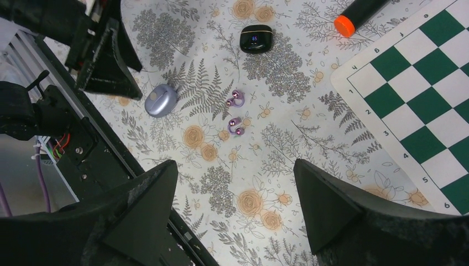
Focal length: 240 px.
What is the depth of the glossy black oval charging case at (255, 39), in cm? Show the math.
True size ~ 5.2 cm
Edges: (240, 39), (272, 39)
Size in the image = 272 - 240 = 32 px
Distance = focal length * true size / size in the image = 240 * 5.2 / 32 = 39.0 cm
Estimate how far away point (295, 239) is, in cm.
35.0
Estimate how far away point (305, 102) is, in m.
0.364
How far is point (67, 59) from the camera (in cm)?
28.8
